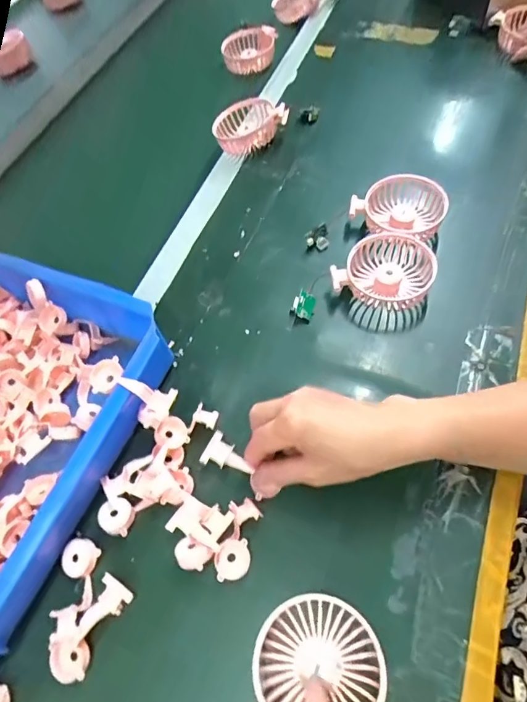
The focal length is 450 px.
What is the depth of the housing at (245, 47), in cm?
78.7
